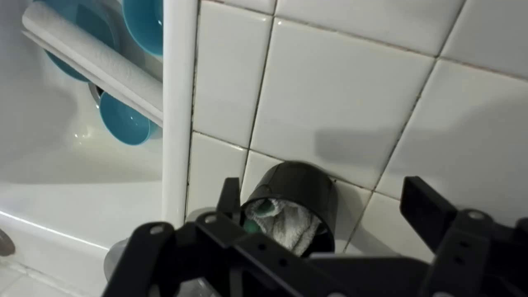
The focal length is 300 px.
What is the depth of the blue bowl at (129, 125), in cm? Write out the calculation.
Physical size ≈ 9.5 cm
Opposite edges: (99, 106), (148, 138)
Size in pixels = sqrt((148 - 99)^2 + (138 - 106)^2) = 59 px
Distance from the camera = focal length * physical size / size in pixels = 300 * 9.5 / 59 = 48.3 cm
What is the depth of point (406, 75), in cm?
20.4
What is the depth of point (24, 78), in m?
0.525
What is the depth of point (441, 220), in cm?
12.5
